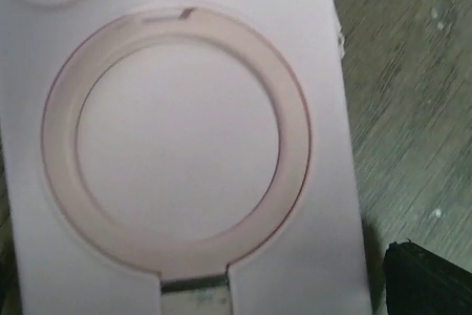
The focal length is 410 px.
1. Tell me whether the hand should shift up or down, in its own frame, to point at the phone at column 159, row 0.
Up
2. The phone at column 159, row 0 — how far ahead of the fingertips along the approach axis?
1.7cm
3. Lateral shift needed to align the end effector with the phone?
Left: 0.7cm
